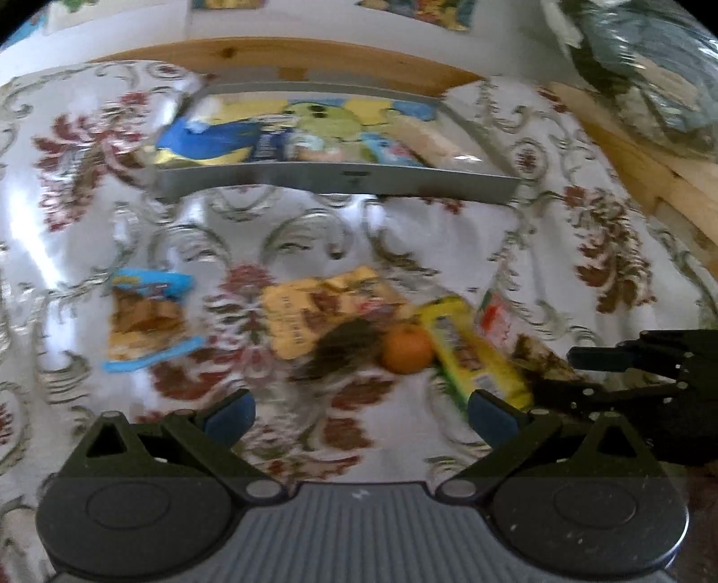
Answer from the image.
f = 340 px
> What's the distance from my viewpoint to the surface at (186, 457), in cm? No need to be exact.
7
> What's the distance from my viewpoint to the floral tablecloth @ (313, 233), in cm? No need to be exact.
24
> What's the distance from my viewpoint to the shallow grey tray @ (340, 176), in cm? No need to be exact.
26
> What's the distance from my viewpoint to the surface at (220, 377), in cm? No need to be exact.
19
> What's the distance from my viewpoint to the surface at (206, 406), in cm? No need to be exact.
18
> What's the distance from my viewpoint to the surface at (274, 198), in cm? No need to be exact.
23
